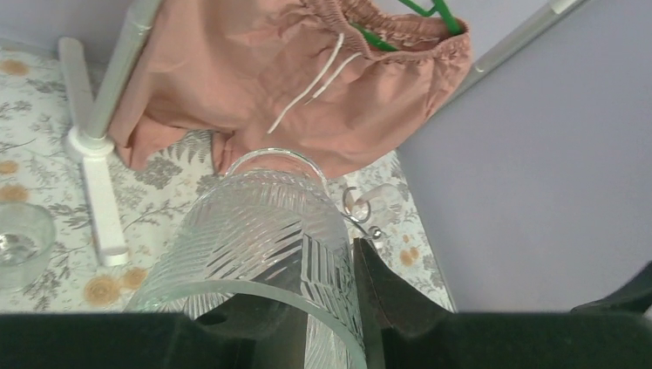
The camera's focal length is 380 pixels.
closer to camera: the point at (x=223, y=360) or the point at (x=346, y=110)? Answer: The point at (x=223, y=360)
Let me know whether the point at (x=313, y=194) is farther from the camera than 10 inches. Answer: No
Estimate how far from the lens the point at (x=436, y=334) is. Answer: 1.6 inches
